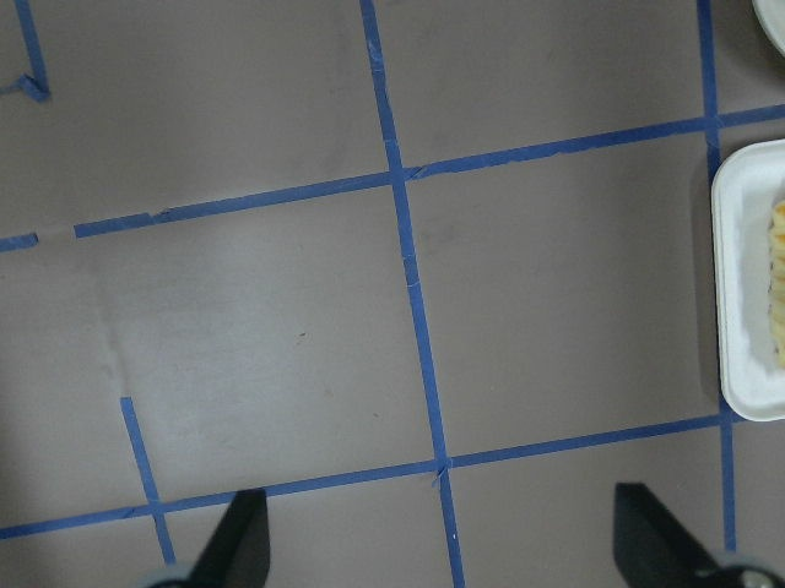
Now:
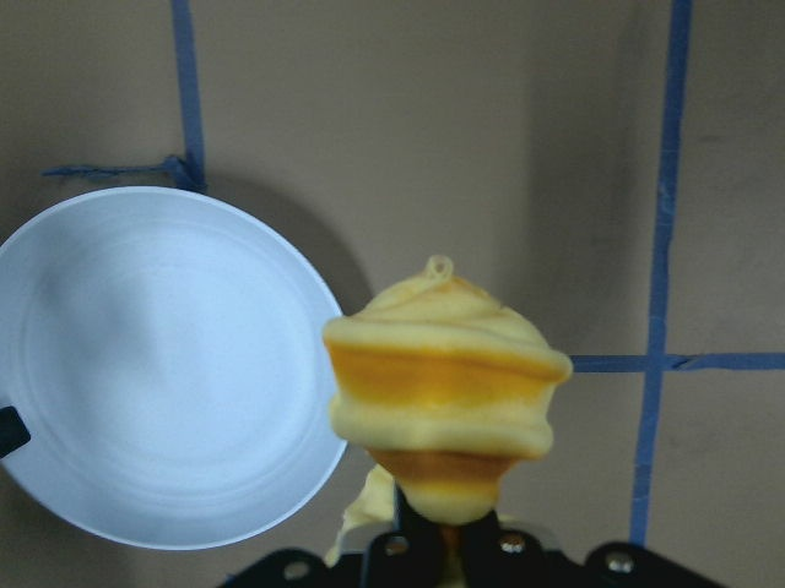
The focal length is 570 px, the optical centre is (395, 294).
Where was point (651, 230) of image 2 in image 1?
[370, 76]
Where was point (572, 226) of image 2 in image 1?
[312, 81]
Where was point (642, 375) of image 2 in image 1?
[390, 187]
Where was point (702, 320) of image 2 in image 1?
[422, 137]
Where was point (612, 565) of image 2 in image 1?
on the gripper
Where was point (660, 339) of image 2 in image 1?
[396, 157]
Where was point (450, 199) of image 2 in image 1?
[223, 74]
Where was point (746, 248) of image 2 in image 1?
[440, 78]
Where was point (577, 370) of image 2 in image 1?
[341, 191]
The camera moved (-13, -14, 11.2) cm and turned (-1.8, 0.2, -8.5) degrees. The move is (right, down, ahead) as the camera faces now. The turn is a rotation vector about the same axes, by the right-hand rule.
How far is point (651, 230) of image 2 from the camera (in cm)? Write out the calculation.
Same point in image 1: (370, 76)
Lens distortion: small
Without the rotation = (370, 76) rotated by (1.8, -0.2, 8.5) degrees = (402, 54)
Disparity in x = 402 - 651 = -249 px
Pixels from centre = 402 - 395 = 7 px
Depth = (focal length * move right - pixels from centre * move ahead) / disparity = (570 * (-13) - 7 * 11.2) / (-249) = (-7410 - 78.4) / (-249) = -7488.4 / (-249) = 30.1 cm
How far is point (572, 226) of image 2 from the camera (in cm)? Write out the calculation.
Same point in image 1: (312, 81)
Lens distortion: small
Without the rotation = (312, 81) rotated by (1.8, -0.2, 8.5) degrees = (343, 50)
Disparity in x = 343 - 572 = -229 px
Pixels from centre = 343 - 395 = -52 px
Depth = (focal length * move right - pixels from centre * move ahead) / disparity = (570 * (-13) - (-52) * 11.2) / (-229) = (-7410 - (-582.4)) / (-229) = -6827.6 / (-229) = 29.8 cm
